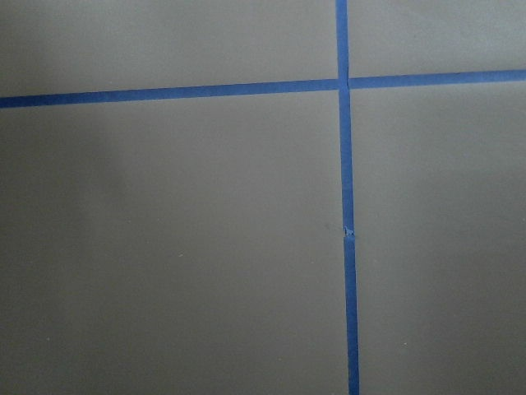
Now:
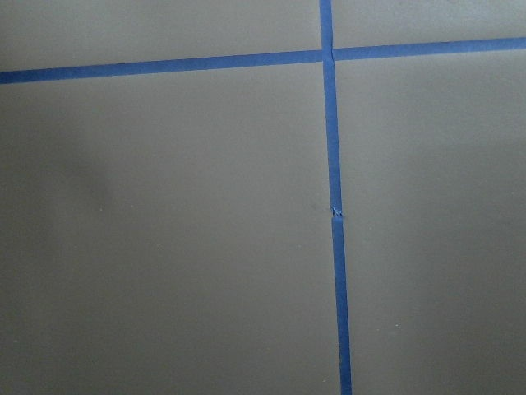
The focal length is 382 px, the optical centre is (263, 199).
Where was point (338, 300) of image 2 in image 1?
[348, 317]
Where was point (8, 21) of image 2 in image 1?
[55, 50]
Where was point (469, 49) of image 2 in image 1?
[481, 80]
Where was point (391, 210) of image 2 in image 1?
[402, 231]
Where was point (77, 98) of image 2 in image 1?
[112, 119]
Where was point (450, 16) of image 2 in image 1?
[463, 48]
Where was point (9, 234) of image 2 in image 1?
[46, 241]
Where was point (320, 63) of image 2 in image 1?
[336, 91]
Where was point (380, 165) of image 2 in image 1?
[391, 188]
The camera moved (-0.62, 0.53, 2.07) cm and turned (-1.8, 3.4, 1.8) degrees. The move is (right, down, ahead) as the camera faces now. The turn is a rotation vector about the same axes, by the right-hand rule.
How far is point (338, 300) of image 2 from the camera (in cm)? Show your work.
Match in image 1: (348, 317)
Lens distortion: small
With the camera's turn undone = (348, 317) rotated by (1.8, -3.4, -1.8) degrees = (327, 300)
Parallax in x = 327 - 338 = -11 px
Pixels from centre = 327 - 263 = 64 px
Depth = (focal length × move right - pixels from centre × move ahead) / parallax = (382 × (-0.62) - 64 × 2.07) / (-11) = (-236.84 - 132.48) / (-11) = -369.32 / (-11) = 33.6 cm
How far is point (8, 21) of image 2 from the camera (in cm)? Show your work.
Match in image 1: (55, 50)
Lens distortion: small
With the camera's turn undone = (55, 50) rotated by (1.8, -3.4, -1.8) degrees = (17, 38)
Parallax in y = 38 - 21 = 17 px
Pixels from centre = 38 - 199 = -161 px
Depth = (focal length × move down - pixels from centre × move ahead) / parallax = (382 × 0.53 - (-161) × 2.07) / 17 = (202.46 - (-333.27)) / 17 = 535.73 / 17 = 31.5 cm
